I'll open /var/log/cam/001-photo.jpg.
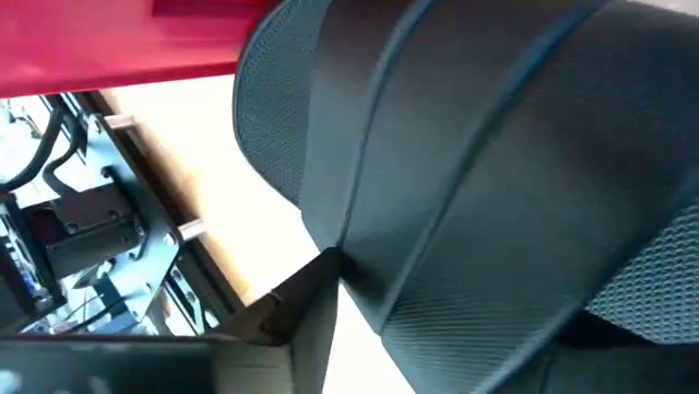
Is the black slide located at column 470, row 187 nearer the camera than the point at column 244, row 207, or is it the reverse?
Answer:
The black slide located at column 470, row 187.
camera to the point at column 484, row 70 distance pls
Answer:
63mm.
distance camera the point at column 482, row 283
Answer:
67mm.
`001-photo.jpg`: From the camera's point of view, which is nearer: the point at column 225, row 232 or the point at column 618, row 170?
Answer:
The point at column 618, row 170.
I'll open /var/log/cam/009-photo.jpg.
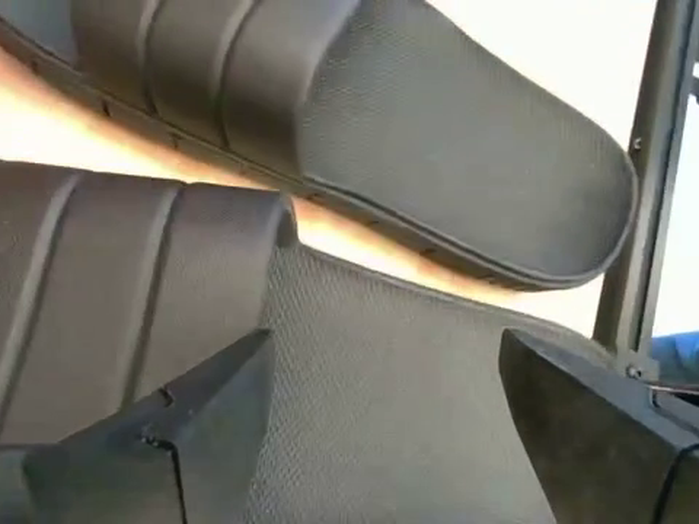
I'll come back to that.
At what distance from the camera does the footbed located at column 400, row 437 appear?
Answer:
179mm.
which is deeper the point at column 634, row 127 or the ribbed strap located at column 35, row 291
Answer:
The point at column 634, row 127.
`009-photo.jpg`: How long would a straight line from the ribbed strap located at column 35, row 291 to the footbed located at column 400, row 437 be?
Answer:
135mm.
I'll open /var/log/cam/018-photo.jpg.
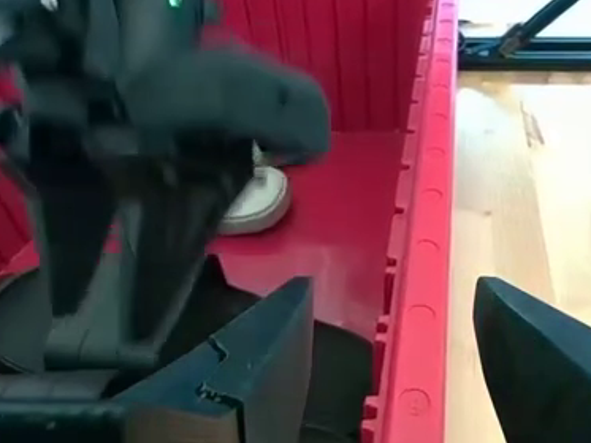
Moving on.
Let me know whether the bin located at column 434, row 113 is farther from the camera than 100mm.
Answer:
Yes.
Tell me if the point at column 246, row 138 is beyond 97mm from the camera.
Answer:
Yes.
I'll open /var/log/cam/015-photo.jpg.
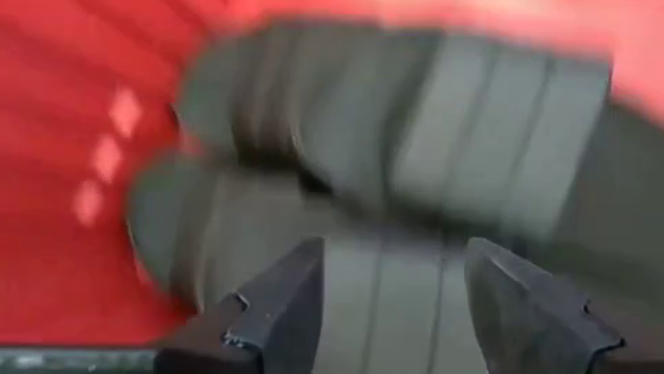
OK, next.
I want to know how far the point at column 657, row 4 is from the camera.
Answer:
284mm.
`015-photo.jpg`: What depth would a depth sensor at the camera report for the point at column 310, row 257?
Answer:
89mm.
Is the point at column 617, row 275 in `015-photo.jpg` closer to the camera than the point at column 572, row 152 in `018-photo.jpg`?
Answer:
Yes.
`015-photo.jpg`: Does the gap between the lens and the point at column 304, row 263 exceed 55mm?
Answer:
Yes.
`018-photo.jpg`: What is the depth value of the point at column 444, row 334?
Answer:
166mm.
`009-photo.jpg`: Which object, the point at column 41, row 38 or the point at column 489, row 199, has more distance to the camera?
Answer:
The point at column 489, row 199.
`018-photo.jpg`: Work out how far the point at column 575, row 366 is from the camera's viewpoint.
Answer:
65mm.
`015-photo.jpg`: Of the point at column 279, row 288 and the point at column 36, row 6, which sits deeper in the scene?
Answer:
The point at column 36, row 6.
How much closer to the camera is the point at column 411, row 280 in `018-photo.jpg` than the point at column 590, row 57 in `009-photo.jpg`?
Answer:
91mm.
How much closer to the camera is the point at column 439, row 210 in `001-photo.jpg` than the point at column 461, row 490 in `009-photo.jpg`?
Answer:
108mm.
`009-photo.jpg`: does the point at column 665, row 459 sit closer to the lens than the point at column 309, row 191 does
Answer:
Yes.
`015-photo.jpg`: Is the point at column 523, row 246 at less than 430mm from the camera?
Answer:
Yes.
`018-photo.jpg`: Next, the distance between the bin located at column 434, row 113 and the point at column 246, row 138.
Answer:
140mm.
